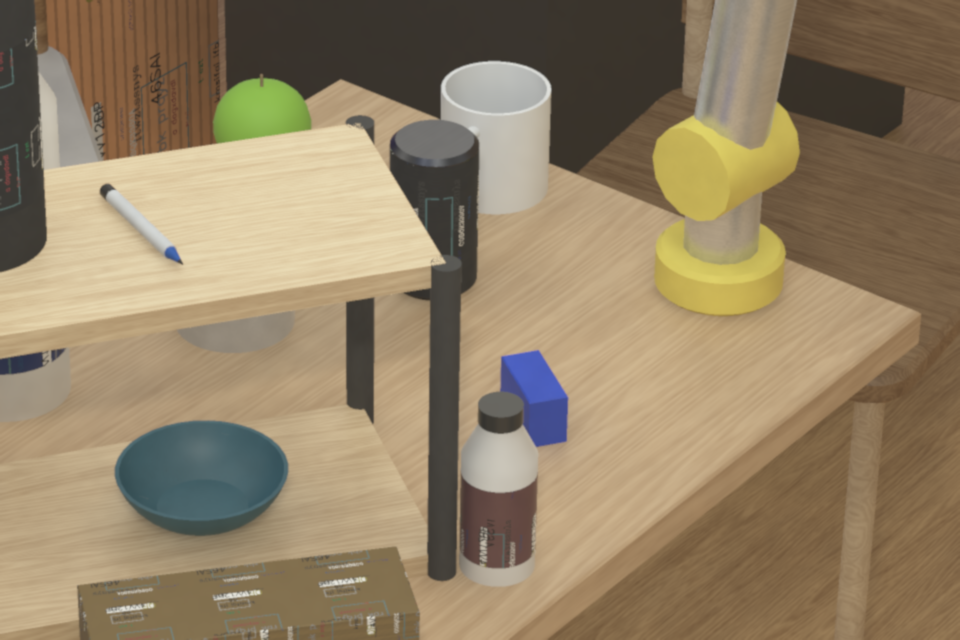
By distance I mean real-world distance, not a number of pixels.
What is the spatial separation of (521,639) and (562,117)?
5.500 ft

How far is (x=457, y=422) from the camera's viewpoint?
7.944 ft

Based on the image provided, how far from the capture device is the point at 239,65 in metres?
4.309

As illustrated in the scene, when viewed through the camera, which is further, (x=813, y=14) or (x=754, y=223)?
(x=813, y=14)

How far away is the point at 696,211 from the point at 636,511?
277 millimetres

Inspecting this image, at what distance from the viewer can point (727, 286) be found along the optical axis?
2.745m

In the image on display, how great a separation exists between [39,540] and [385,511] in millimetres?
233

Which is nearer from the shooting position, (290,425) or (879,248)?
(290,425)

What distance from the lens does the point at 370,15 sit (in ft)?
13.578

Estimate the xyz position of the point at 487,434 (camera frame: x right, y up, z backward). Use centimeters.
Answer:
(0.5, -7.5, -243.0)

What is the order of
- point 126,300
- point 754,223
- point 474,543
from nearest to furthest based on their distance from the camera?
point 126,300 → point 474,543 → point 754,223

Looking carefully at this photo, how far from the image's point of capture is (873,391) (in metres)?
3.437

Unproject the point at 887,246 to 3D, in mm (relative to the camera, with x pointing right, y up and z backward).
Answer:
(396, 72, -3628)

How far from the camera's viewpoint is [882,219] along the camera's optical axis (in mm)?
3670

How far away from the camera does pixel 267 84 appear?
2902 millimetres

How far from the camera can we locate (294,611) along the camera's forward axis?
2.335 m

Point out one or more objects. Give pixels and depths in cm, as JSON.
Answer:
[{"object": "bottle", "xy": [498, 495], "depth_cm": 243.9}, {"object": "pen", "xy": [140, 222], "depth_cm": 237.8}]

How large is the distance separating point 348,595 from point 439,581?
0.145 meters
